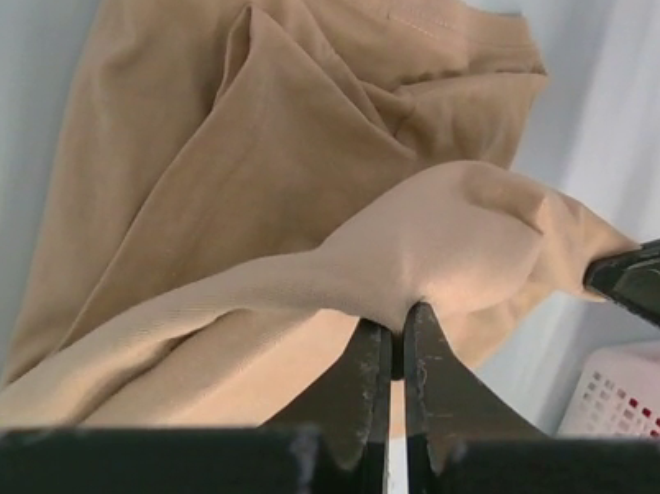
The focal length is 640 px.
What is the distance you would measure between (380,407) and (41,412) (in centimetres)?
15.9

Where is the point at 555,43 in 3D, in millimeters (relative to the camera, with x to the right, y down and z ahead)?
(131, -119, 351)

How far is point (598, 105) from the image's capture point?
0.402 m

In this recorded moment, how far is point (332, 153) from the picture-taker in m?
0.251

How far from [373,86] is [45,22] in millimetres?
117

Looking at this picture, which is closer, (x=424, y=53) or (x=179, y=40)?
(x=179, y=40)

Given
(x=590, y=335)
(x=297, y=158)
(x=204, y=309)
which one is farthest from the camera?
(x=590, y=335)

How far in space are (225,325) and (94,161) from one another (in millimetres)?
68

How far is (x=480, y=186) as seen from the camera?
0.210 meters

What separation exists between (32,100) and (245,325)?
0.100 m

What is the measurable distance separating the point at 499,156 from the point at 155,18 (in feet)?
0.619

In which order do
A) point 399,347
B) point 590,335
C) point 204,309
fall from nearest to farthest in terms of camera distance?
point 399,347 < point 204,309 < point 590,335

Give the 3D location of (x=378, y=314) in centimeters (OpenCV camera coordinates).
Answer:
(1.0, 1.4, 13.3)

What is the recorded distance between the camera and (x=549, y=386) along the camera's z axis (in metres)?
0.514

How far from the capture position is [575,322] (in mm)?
498

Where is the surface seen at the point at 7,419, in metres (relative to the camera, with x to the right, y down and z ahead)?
(-0.102, 0.055, 0.214)

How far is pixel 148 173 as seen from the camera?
0.221 m

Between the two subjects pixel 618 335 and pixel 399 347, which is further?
pixel 618 335

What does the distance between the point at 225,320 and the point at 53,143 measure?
3.35 inches

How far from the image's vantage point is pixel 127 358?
20.2 cm

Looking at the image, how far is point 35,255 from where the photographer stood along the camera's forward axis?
0.226 meters

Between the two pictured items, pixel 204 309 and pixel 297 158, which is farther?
pixel 297 158

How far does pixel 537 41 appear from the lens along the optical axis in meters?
0.341
